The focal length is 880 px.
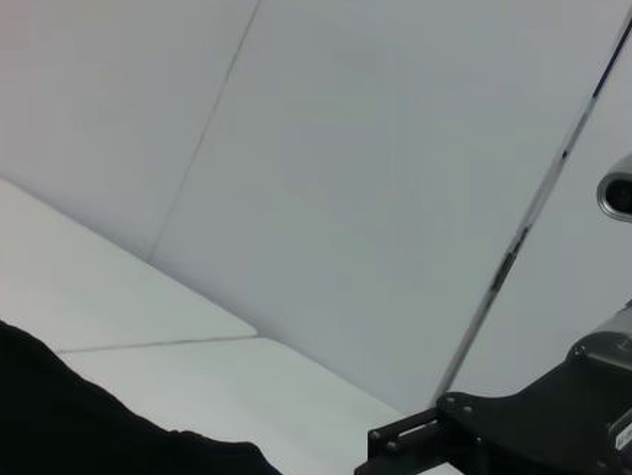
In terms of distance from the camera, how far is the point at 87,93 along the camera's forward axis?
3.630 feet

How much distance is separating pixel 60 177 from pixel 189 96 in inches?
8.02

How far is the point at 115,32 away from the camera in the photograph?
43.22 inches

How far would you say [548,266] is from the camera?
2.966ft

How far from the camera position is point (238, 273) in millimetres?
1022

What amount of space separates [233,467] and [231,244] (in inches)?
18.81

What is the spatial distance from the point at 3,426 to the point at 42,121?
70.1 centimetres

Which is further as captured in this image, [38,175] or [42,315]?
[38,175]

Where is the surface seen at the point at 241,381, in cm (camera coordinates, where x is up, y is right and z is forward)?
(-13.0, -6.6, 78.9)

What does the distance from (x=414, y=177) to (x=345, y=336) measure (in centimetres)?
18.8

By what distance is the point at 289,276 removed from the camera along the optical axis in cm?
100.0

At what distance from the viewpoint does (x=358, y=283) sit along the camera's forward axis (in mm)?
971

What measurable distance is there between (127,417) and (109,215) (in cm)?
54.2

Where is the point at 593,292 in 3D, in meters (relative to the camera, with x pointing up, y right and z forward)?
(-0.055, 0.272, 0.888)

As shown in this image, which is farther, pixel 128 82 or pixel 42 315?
pixel 128 82

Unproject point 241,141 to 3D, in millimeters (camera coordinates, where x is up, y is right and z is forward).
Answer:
(112, -87, 1033)

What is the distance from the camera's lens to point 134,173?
42.50 inches

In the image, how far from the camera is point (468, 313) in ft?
3.04

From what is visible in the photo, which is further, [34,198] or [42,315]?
[34,198]

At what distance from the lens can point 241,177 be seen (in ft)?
3.38

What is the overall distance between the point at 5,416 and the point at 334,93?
591mm
